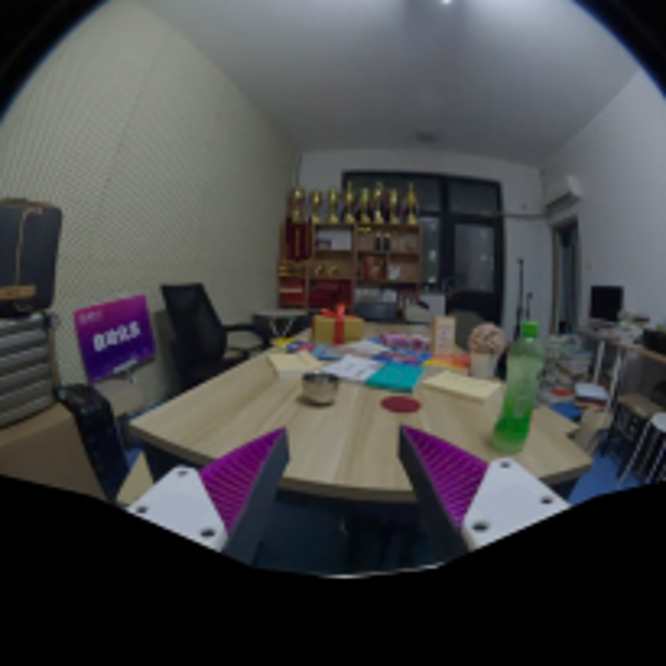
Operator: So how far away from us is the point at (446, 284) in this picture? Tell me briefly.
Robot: About 3.59m.
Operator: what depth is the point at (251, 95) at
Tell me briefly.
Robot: About 2.05m.
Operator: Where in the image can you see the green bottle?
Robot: (518, 394)
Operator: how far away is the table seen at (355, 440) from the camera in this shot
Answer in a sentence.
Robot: The camera is 0.45m from the table seen at (355, 440).
